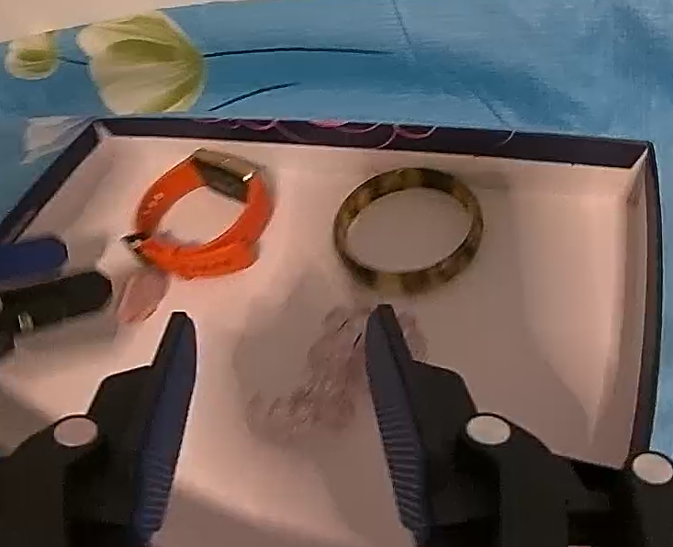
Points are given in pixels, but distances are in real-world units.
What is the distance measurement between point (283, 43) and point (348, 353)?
0.206m

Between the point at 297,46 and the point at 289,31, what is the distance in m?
0.010

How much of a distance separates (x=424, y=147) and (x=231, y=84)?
0.179 metres

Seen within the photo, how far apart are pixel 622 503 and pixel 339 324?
0.147 metres

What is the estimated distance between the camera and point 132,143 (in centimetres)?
30.7

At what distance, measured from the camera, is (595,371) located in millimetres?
176

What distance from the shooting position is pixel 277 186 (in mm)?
266

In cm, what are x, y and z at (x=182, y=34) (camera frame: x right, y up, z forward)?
(-10.3, 16.0, 34.5)

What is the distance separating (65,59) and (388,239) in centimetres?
33.8

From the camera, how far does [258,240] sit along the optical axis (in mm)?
250

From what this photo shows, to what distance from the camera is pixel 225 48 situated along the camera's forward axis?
33.8 cm

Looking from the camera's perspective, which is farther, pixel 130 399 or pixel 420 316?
pixel 420 316

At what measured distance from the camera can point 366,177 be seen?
25.4cm

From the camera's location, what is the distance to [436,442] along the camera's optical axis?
0.276 ft

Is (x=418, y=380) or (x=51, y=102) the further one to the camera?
(x=51, y=102)

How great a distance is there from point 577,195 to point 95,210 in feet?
0.810

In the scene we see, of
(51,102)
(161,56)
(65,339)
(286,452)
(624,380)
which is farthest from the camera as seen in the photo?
(51,102)

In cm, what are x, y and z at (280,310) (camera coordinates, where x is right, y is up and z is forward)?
(-2.2, -1.5, 22.5)

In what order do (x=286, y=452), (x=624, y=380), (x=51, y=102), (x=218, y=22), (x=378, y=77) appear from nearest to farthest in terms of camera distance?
(x=624, y=380) → (x=286, y=452) → (x=378, y=77) → (x=218, y=22) → (x=51, y=102)

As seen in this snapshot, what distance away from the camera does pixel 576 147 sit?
0.204 metres

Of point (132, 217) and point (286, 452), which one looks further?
point (132, 217)

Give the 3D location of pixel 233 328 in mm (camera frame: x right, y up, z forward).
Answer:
(-41, -22, 225)

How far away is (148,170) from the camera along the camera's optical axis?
0.302 meters
